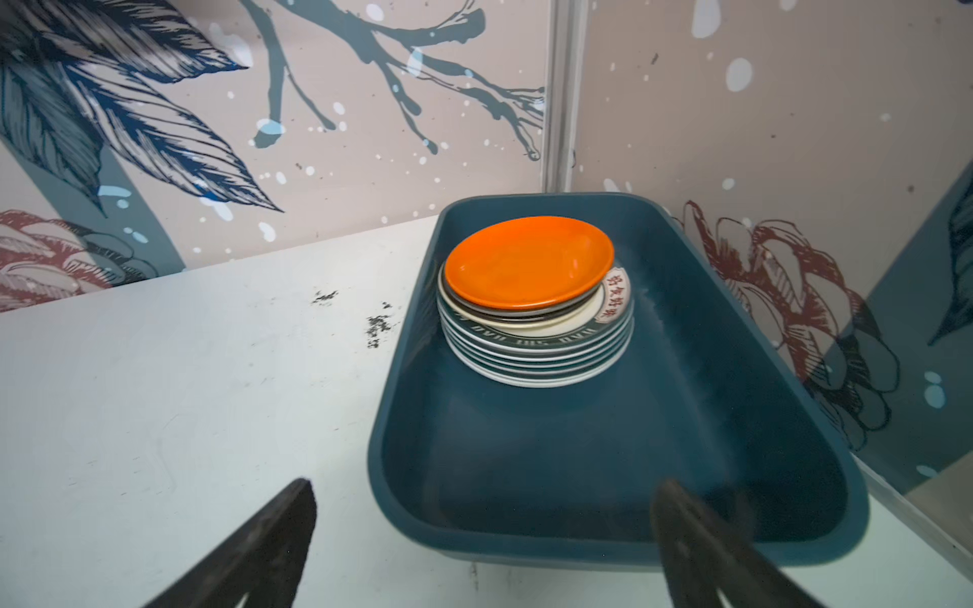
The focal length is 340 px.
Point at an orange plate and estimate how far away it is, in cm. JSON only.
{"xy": [528, 262], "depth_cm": 31.9}
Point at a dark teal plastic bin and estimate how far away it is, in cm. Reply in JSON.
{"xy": [511, 476], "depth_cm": 23.8}
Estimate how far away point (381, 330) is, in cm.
35.9
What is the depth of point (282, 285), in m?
0.43
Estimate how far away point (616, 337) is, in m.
0.27
